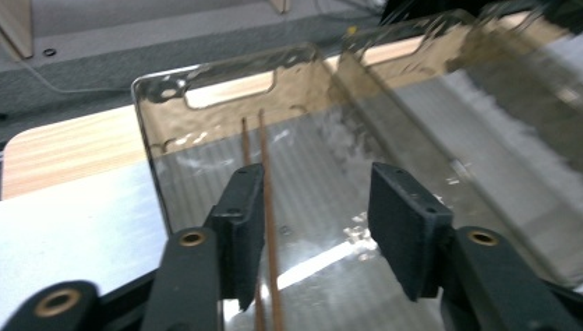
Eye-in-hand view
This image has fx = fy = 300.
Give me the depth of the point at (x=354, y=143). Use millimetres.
~249mm.

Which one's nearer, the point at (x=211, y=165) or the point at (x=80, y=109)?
The point at (x=211, y=165).

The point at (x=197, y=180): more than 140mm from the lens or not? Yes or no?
Yes.

